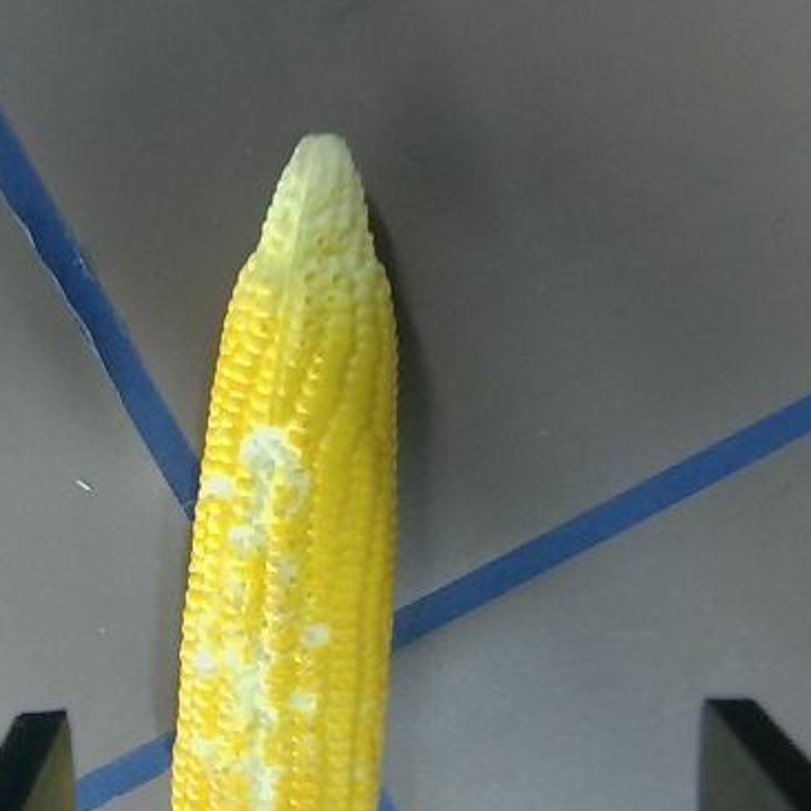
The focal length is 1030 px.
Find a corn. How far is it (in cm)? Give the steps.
Pixel: (284, 654)
Opposite edges: (197, 506), (396, 520)
Span in pixels = √((396 − 197)² + (520 − 506)²) = 199 px
Actual span ≈ 4.6 cm
Distance = focal length × actual span ÷ span in pixels = 1030 × 4.6 ÷ 199 = 23.8 cm
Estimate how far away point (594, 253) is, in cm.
26.7
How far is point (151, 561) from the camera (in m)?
0.28
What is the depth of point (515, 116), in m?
0.26
